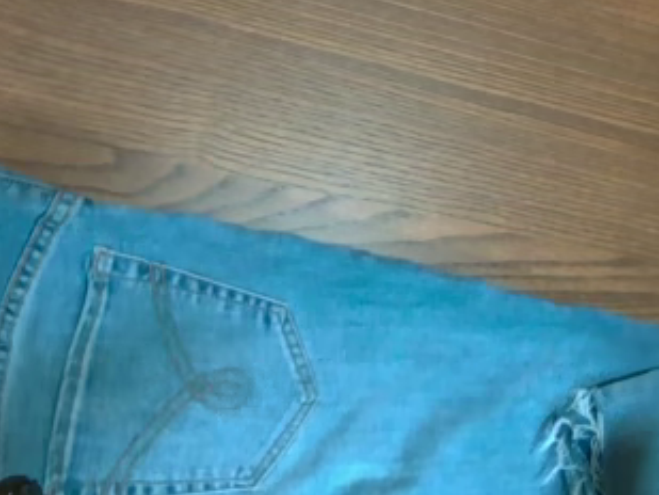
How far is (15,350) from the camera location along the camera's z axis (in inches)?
15.42

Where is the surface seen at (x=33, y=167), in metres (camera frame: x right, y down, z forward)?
(-0.169, -0.045, 0.402)

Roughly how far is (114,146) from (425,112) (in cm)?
20.1

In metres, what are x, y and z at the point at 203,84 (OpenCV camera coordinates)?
(-0.076, -0.099, 0.429)

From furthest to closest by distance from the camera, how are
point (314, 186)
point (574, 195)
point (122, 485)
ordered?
point (574, 195), point (314, 186), point (122, 485)

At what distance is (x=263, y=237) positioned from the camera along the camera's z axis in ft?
1.418

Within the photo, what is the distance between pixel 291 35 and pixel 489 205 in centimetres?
17.4

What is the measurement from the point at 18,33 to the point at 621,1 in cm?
41.5

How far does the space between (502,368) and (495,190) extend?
4.80 inches

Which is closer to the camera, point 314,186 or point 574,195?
point 314,186

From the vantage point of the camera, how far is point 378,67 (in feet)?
1.508

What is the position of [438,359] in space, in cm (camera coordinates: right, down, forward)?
(7.3, 7.5, 45.7)

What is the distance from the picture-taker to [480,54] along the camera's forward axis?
18.89 inches

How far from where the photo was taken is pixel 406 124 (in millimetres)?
463

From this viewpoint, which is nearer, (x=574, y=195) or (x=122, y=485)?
(x=122, y=485)

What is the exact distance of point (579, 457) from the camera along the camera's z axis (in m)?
0.481

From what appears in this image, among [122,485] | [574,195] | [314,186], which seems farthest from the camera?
[574,195]

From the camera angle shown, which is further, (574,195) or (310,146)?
(574,195)

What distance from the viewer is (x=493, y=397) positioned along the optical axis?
467 millimetres

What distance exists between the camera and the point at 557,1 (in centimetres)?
49.9

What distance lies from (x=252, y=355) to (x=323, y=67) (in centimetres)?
18.8

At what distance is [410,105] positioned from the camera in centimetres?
46.4

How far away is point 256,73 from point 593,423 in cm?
33.5
